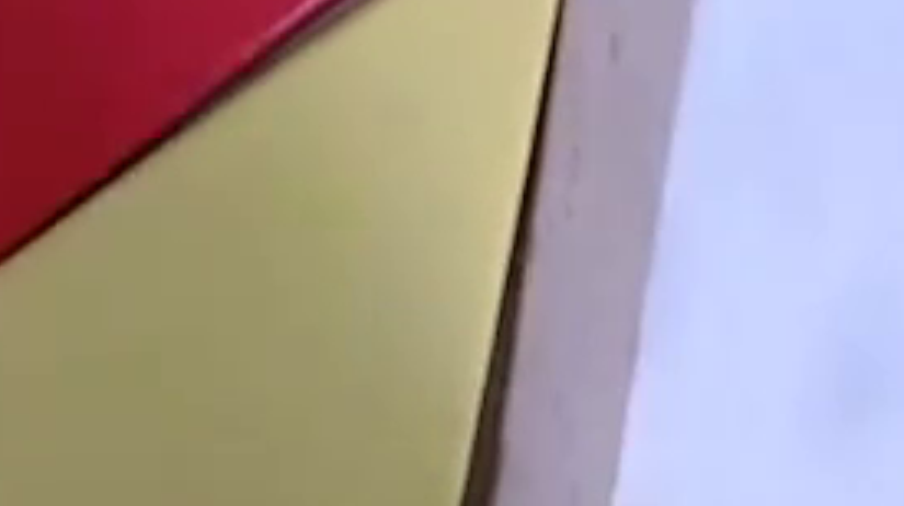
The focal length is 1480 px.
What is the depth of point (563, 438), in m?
0.116
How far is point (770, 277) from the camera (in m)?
0.120
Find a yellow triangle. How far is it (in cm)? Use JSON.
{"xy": [208, 399], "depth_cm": 11.4}
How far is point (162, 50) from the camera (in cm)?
10.9
